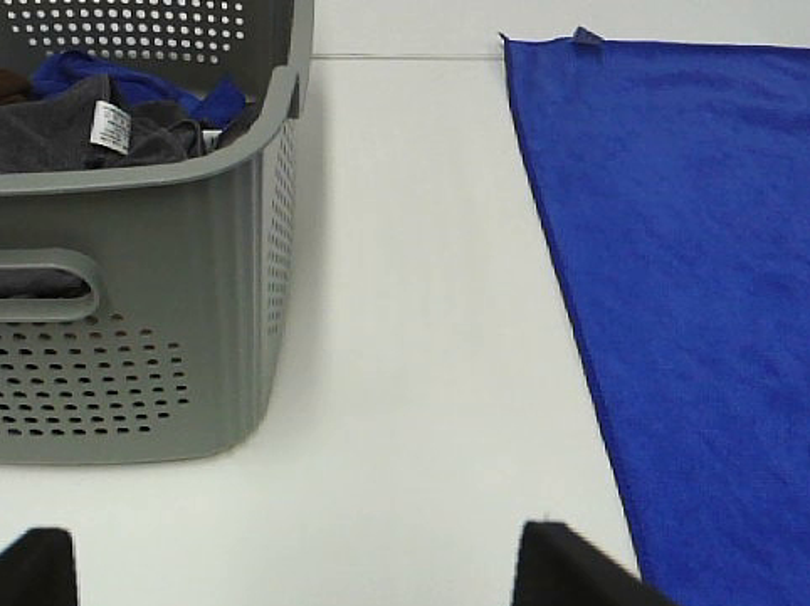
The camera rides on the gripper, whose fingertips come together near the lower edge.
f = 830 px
fingers to the grey basket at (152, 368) forward along the gripper's axis:
236 millimetres.
the small white tag at (111, 130) alignment move from the tool axis:
Left 104 millimetres / up 27 millimetres.
pre-approach fingertip alignment for the dark grey cloth at (39, 135):
Left 145 millimetres / up 25 millimetres.
the grey basket left-right relation to gripper:
Left.
the small white tag at (111, 130) along-axis offset from the fingertips:
423 millimetres.
